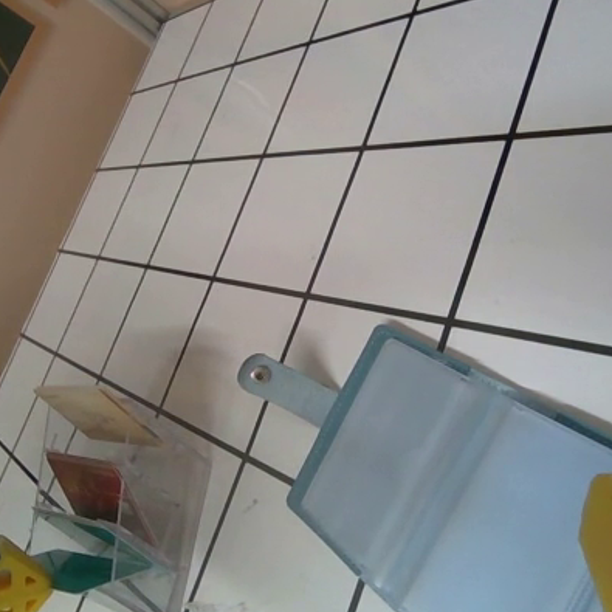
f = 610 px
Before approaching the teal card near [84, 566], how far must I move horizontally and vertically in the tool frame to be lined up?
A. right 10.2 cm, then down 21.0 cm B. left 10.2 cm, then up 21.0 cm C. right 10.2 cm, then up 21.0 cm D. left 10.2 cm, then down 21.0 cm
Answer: D
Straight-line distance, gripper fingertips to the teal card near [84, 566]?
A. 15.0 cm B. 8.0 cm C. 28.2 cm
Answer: C
